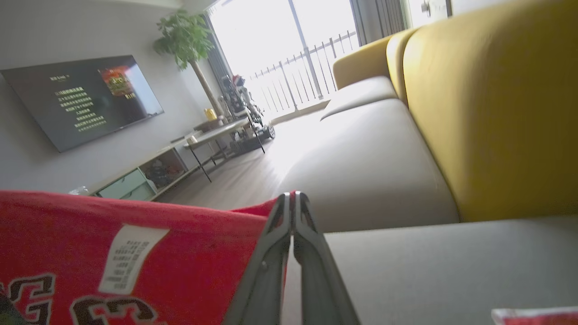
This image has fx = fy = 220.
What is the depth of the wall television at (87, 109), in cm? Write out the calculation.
Actual size ≈ 77.3 cm
Endpoints: (69, 61), (99, 137)
Size in pixels = √((99 − 69)² + (137 − 61)²) = 82 px
Distance = focal length × actual size / size in pixels = 220 × 77.3 / 82 = 207.4 cm
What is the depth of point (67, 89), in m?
2.023
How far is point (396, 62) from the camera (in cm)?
146.6
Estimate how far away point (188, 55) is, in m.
3.202
